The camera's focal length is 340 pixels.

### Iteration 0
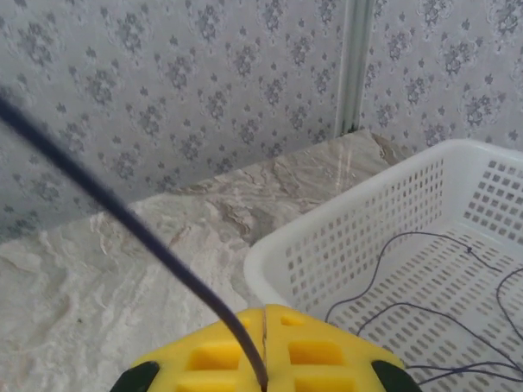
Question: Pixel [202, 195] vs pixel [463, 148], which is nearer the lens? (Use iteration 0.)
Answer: That's pixel [463, 148].


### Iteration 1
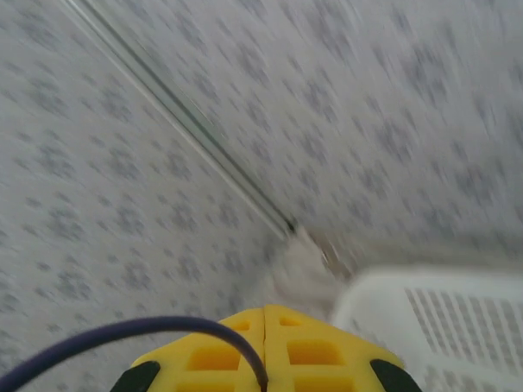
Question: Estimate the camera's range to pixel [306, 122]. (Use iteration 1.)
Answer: 39.8cm or so.

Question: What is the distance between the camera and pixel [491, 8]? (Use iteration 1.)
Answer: 20.4cm or so.


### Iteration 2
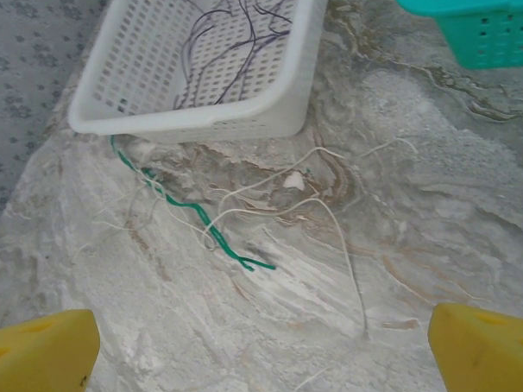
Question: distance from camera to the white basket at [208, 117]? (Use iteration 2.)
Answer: It's roughly 24.7cm from the lens.

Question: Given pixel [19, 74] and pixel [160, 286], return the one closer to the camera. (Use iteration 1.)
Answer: The closer one is pixel [19, 74].


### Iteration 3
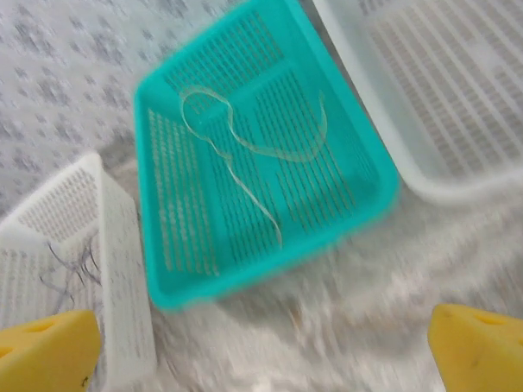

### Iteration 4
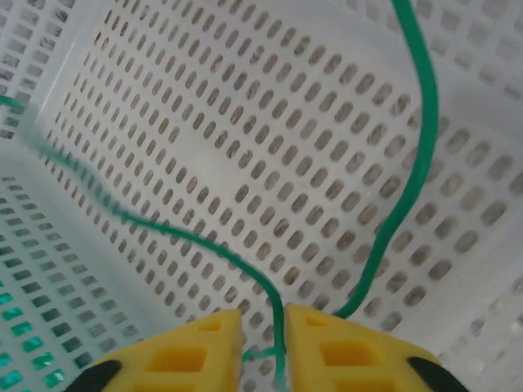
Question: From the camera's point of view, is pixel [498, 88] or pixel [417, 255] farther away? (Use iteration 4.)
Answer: The farther one is pixel [417, 255].


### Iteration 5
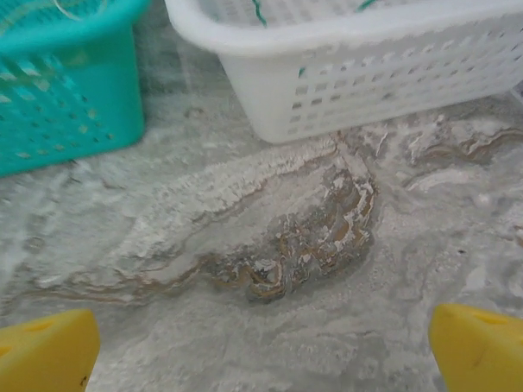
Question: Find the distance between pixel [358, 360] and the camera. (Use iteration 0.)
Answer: About 6.3cm from the camera.

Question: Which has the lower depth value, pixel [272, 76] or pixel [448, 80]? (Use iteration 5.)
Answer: Pixel [272, 76], it seems.

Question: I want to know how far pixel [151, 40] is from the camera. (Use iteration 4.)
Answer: It's about 21.0cm away.

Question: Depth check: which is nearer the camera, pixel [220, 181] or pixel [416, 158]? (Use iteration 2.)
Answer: Should be pixel [416, 158].

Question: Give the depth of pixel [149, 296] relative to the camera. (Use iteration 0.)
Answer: It's roughly 36.7cm from the lens.

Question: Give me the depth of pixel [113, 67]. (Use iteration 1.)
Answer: 48.7cm from the camera.

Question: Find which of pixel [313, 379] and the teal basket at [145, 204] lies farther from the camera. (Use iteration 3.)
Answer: That would be the teal basket at [145, 204].

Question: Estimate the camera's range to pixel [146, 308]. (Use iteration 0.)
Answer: The depth is 35.6cm.

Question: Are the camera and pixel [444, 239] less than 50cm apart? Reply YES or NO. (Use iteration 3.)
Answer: YES.

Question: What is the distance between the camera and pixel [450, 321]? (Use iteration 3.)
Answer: Pixel [450, 321] sits about 8.4cm away.

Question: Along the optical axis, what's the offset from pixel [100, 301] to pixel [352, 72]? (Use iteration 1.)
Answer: Estimated -18.9cm.

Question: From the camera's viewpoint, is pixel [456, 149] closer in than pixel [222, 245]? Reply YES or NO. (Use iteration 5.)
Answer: NO.

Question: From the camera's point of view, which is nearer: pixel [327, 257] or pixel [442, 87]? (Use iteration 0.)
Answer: It's pixel [327, 257].

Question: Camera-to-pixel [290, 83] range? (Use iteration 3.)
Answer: It's about 48.7cm away.

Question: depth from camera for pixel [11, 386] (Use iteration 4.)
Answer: Estimated at 14.6cm.

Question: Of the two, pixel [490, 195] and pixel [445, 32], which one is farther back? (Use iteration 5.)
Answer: Pixel [490, 195].

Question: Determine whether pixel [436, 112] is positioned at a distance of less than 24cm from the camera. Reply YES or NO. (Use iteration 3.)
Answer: NO.

